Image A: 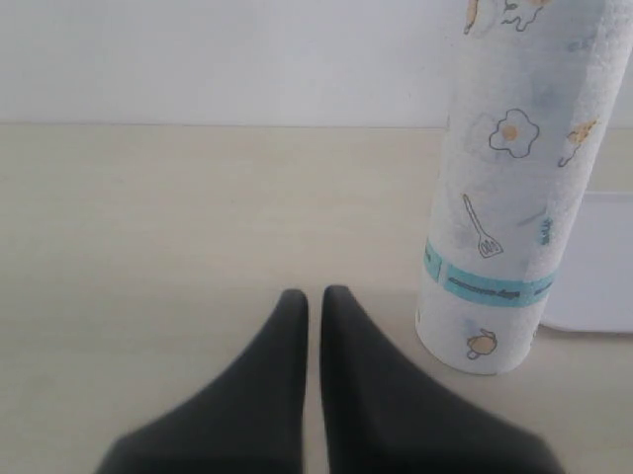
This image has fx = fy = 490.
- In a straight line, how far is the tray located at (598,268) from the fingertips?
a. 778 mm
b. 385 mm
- b
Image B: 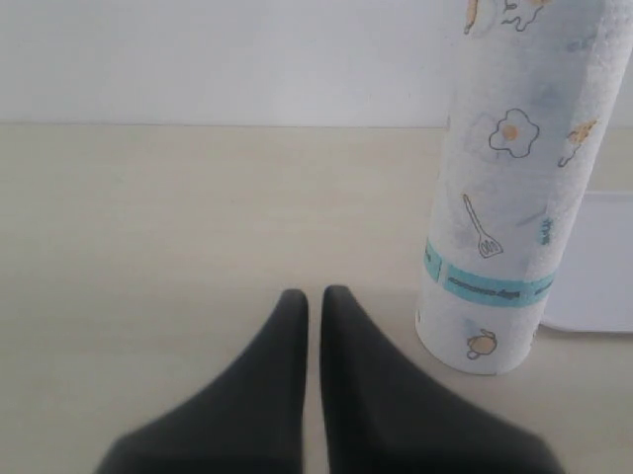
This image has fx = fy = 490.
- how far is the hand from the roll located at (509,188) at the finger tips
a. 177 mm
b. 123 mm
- a
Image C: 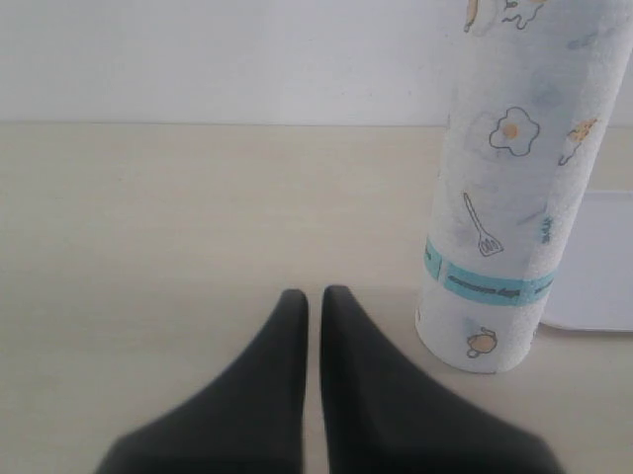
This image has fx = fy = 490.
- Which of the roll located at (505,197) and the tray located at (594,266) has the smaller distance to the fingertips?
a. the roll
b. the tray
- a
